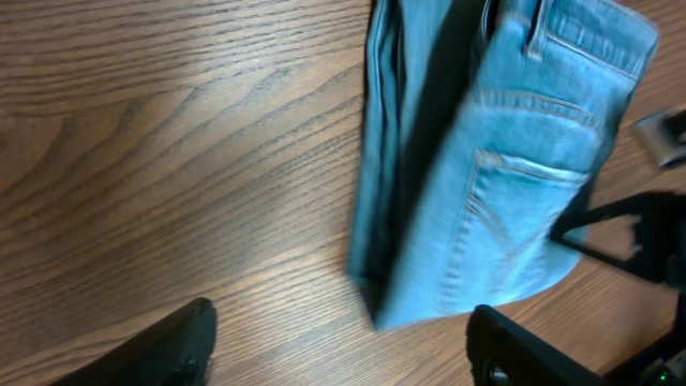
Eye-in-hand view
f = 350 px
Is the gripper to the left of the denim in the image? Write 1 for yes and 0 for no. 1
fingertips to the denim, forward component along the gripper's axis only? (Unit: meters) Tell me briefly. Approximately 0.193 m.
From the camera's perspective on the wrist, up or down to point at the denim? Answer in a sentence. Head up to aim at the denim.
